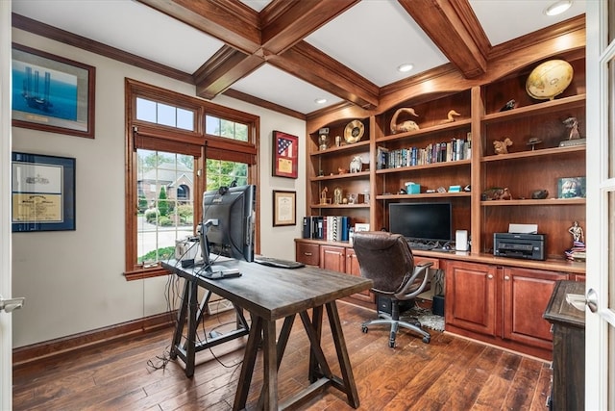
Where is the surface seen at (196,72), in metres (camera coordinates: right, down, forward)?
(-1.19, -1.42, 3.00)

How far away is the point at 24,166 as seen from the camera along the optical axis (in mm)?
2176

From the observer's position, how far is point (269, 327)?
1.34 metres

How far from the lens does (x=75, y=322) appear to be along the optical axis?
240 cm

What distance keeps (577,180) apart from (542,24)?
1303mm

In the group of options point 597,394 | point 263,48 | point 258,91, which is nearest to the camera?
point 597,394

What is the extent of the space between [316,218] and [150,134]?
239 centimetres

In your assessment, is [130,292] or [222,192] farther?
[130,292]

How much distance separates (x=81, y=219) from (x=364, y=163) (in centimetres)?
324

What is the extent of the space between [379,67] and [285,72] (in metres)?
0.99

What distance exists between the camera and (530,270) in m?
2.24

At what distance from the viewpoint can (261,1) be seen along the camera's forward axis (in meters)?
2.03

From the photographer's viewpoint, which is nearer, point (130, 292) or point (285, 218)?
point (130, 292)

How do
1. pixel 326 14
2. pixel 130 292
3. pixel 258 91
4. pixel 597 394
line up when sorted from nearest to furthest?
pixel 597 394
pixel 326 14
pixel 130 292
pixel 258 91

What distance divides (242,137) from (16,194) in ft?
7.27

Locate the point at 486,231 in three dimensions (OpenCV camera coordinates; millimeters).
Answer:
(1826, 264, 2855)

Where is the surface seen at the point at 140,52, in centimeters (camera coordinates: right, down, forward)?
(-156, -143, 263)

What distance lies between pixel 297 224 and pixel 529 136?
2936 mm

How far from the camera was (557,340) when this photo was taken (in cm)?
109

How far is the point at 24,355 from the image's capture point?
85.2 inches

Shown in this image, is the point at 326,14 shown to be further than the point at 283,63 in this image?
No

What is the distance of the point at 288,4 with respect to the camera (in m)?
1.98

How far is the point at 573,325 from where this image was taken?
3.44 feet
